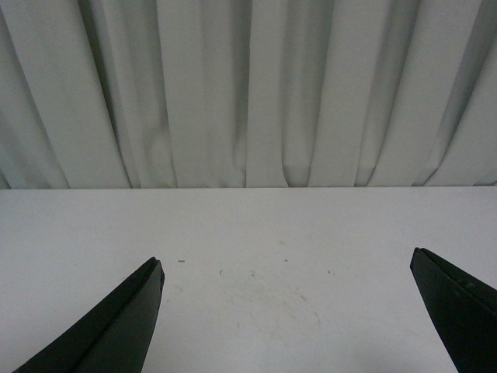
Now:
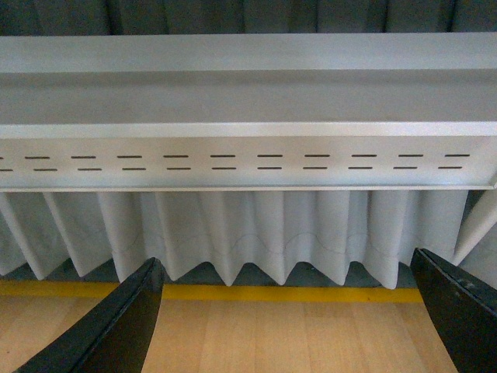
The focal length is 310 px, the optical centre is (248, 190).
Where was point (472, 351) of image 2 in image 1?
on the gripper
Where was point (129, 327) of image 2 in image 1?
on the gripper
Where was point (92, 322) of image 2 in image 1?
on the gripper
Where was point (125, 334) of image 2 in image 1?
on the gripper
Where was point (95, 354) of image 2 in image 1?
on the gripper
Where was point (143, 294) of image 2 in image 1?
on the gripper
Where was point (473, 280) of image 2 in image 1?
on the gripper
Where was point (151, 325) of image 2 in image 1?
on the gripper
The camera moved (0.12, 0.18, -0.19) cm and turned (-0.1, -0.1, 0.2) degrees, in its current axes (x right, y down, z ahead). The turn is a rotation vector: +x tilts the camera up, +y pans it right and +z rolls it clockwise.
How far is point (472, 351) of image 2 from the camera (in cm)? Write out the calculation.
In image 1: it moves with the camera, so can't triangulate
Depth ~ 7.5 cm
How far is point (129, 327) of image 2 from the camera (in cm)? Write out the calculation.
In image 1: it moves with the camera, so can't triangulate
Depth ~ 7.7 cm
